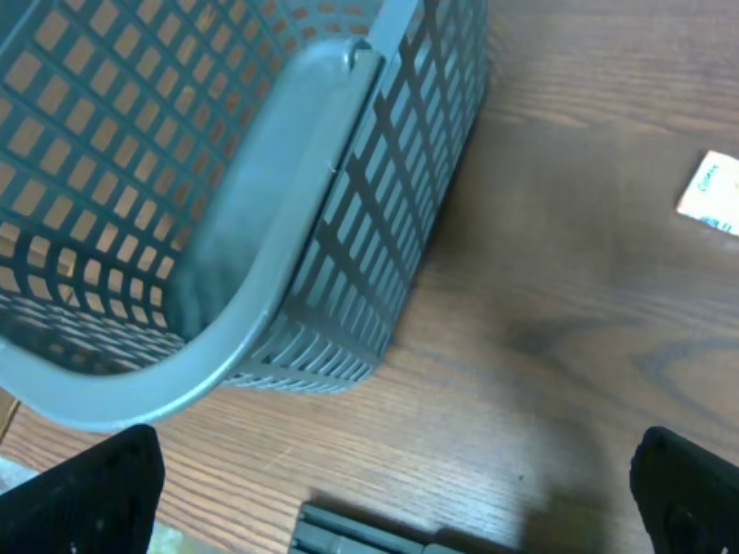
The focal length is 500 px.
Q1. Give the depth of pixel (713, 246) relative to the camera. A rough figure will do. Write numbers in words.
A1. thirty-nine centimetres

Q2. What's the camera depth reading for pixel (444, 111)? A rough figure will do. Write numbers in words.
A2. thirty-four centimetres

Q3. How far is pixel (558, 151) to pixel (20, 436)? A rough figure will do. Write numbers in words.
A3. sixty-one centimetres

